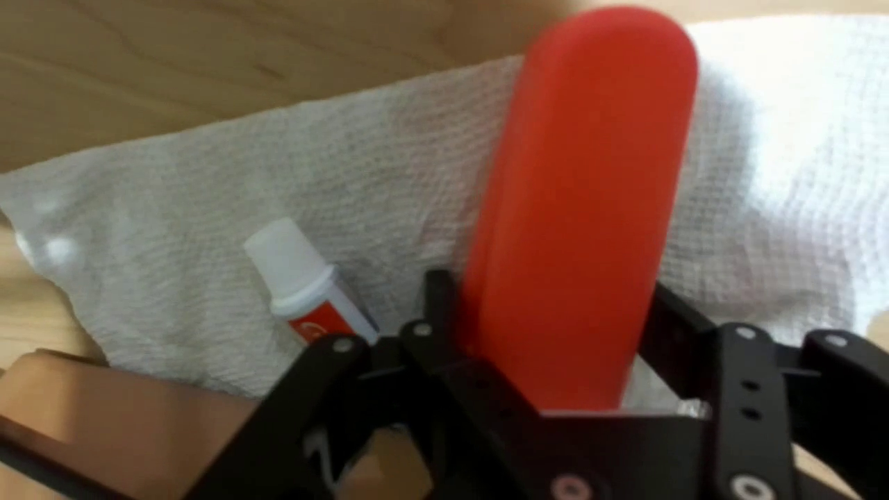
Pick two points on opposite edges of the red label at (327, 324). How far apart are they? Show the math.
Physical span ~ 1.4 cm
Edges: (303, 337), (341, 317)
Span in pixels = sqrt((341 - 303)**2 + (337 - 317)**2) = 43 px
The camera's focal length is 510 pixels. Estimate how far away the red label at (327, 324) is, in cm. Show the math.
Depth = focal length * physical span / span in pixels = 510 * 1.4 / 43 = 16.6 cm
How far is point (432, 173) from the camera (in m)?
0.15
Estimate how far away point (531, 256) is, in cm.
13.0
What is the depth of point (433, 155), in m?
0.15
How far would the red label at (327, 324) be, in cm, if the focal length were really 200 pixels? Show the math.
Depth = focal length * physical span / span in pixels = 200 * 1.4 / 43 = 6.5 cm
